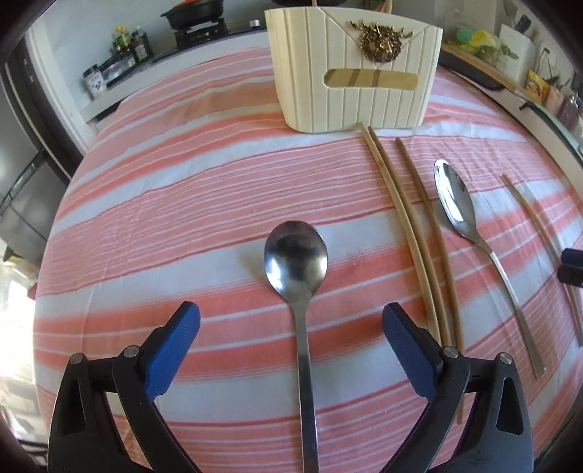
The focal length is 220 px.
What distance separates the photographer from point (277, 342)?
0.111m

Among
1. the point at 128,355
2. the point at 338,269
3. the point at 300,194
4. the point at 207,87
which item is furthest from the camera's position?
the point at 207,87

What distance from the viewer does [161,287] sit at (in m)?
0.132

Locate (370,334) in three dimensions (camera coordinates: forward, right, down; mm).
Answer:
(109, 43, 51)

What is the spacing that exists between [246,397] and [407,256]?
0.126 metres

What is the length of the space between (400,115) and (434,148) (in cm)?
4.9

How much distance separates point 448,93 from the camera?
0.258 metres

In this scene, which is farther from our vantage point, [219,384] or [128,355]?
[219,384]

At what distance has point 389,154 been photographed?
0.176 meters

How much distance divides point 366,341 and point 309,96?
0.188 m

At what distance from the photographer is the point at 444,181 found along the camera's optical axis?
135mm

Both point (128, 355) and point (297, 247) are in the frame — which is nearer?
point (128, 355)

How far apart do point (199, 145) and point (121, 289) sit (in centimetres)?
15.6

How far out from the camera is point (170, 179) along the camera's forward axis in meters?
0.183

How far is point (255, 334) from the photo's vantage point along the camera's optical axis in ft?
0.376

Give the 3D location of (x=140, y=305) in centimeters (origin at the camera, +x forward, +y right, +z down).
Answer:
(12.6, -10.3, 4.4)

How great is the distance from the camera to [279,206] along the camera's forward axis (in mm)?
155

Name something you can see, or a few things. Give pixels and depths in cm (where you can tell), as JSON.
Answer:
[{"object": "steel spoon", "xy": [297, 262], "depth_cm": 11.9}, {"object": "cream ribbed utensil holder", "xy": [349, 73], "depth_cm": 14.6}, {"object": "single chopstick", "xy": [536, 226]}]
